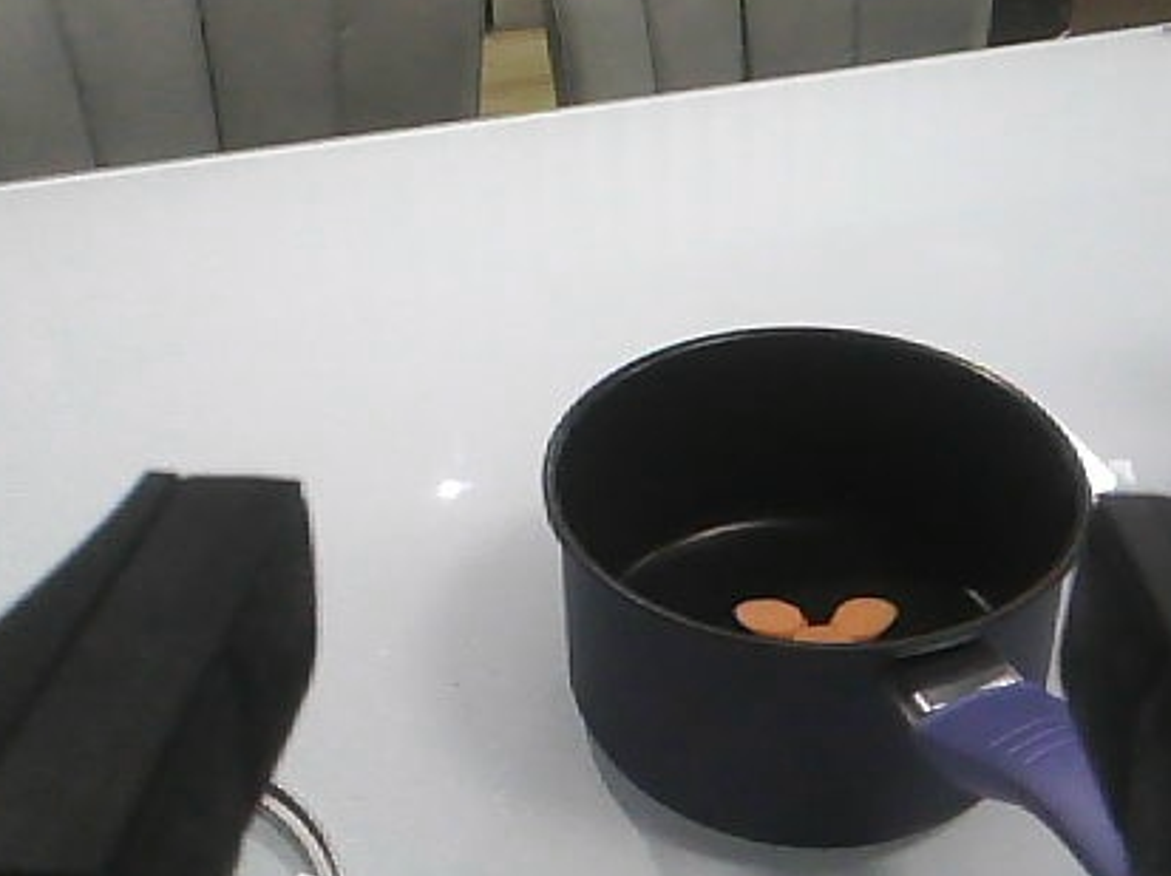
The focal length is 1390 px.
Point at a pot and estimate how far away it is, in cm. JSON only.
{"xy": [815, 472], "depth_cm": 52.4}
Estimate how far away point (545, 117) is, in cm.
94.0
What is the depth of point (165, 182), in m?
0.85
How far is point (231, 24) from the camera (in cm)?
133.6
